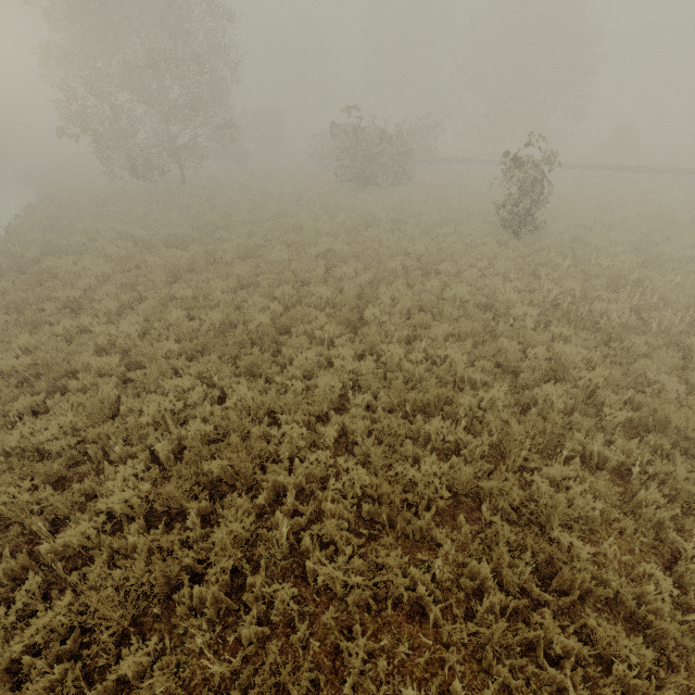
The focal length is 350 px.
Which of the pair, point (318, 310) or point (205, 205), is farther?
point (205, 205)

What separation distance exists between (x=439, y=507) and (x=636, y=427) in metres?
3.78

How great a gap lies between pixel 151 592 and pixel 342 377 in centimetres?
408

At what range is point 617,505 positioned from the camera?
462 centimetres

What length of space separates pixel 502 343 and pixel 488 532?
4595 mm

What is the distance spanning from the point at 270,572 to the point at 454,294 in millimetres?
7685

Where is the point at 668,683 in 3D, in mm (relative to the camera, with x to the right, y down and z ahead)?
(2745, 2875, 2973)

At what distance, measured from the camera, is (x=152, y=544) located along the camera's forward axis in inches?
170

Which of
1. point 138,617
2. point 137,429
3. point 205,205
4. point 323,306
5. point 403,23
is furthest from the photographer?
point 403,23

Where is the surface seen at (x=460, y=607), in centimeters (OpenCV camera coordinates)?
(122, 280, 374)

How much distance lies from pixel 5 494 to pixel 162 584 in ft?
8.35

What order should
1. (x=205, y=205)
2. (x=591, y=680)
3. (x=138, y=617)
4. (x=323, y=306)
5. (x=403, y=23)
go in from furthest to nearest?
(x=403, y=23) → (x=205, y=205) → (x=323, y=306) → (x=138, y=617) → (x=591, y=680)

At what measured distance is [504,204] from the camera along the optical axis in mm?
13031

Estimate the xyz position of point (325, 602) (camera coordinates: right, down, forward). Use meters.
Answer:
(-0.25, 2.81, 3.83)

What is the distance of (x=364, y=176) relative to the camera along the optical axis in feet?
75.0

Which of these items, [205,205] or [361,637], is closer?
[361,637]

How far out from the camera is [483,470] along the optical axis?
186 inches

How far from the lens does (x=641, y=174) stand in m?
21.8

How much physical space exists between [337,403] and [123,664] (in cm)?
415

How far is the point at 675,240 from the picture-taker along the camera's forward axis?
40.6 feet

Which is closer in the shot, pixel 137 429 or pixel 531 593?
pixel 531 593
